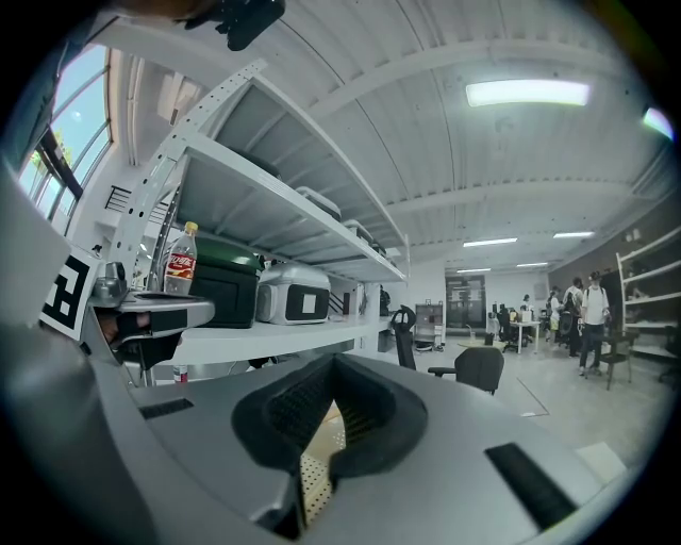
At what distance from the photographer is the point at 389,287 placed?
5212 millimetres

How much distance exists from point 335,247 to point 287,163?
538 millimetres

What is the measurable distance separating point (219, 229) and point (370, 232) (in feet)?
4.132

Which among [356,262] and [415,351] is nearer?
[356,262]

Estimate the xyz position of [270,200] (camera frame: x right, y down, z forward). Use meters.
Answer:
(-0.213, -0.239, 0.464)

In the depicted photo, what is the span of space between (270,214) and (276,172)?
0.614 feet

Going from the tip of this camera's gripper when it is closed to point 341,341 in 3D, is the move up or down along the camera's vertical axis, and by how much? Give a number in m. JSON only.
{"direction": "down", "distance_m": 0.195}

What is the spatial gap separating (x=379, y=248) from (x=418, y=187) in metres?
1.603

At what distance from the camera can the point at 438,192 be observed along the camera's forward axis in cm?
207.3

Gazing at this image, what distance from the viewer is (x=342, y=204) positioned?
112.0 centimetres

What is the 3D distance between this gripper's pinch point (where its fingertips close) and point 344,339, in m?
0.531

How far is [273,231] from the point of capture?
70.3 centimetres

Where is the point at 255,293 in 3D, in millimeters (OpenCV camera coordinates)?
(-248, 54, 457)

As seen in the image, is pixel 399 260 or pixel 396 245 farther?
pixel 399 260

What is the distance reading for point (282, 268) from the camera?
642mm

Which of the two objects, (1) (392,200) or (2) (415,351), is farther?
(2) (415,351)

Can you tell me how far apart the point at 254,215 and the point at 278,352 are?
0.495 meters

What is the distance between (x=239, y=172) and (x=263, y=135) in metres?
0.491

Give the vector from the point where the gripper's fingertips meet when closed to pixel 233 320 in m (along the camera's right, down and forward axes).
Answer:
(-0.283, 0.074, 0.288)

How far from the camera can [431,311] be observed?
4406 mm

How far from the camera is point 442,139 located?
125.3 cm

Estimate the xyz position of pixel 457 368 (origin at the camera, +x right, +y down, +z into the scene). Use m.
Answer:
(1.033, 0.808, 1.083)

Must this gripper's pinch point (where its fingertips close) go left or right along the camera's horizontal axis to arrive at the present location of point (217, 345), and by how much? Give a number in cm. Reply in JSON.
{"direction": "left", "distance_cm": 22.8}

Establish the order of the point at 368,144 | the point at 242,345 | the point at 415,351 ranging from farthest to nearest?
the point at 415,351 → the point at 368,144 → the point at 242,345

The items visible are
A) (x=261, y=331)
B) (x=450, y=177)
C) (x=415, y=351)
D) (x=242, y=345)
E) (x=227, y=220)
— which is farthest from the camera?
(x=415, y=351)

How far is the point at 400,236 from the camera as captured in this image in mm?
1534

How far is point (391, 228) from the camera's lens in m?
1.382
